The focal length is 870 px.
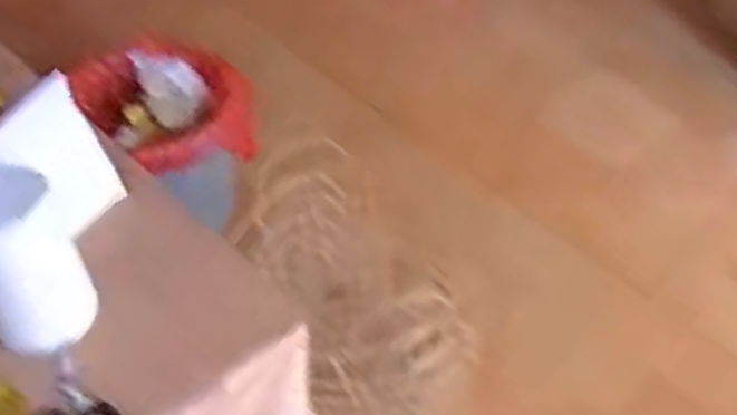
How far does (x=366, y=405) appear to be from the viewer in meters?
0.870

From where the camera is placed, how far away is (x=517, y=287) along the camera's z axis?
4.462ft

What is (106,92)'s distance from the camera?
4.342 ft

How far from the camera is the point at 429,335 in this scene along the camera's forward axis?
83.1cm

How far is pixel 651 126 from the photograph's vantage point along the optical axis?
58.55 inches

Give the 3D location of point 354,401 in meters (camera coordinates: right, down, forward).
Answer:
(-0.011, 0.190, 0.866)

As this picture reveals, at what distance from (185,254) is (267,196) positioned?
108 millimetres

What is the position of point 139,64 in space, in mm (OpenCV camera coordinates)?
(-319, -205, 1326)

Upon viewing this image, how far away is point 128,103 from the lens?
1.273 meters

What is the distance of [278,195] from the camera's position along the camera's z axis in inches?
38.44

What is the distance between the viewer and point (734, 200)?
4.478ft

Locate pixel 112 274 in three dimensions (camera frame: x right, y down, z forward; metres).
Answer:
(-0.246, 0.067, 0.909)

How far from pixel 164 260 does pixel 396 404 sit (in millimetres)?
275

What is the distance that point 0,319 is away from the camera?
680mm
